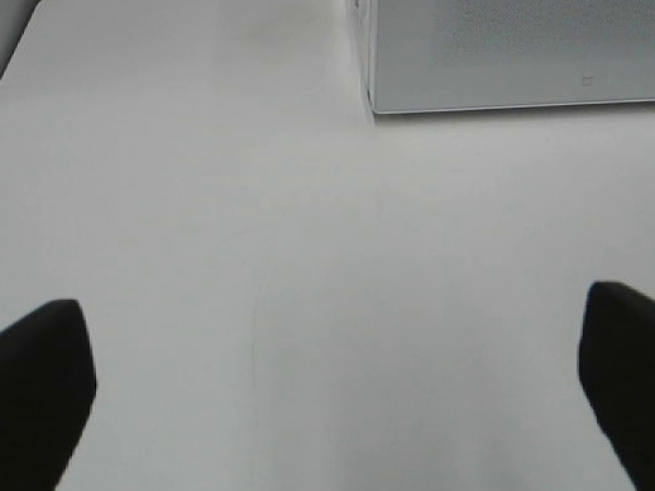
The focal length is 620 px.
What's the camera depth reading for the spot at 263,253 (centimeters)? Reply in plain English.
Maybe 46.0 cm.
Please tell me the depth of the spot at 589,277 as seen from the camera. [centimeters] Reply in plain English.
Looks like 43.6 cm.
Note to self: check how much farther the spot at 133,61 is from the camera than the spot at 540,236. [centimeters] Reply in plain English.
15.3 cm behind.
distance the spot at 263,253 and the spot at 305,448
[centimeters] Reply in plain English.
About 14.6 cm apart.
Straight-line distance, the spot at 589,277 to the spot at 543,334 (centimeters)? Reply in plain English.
Approximately 6.1 cm.
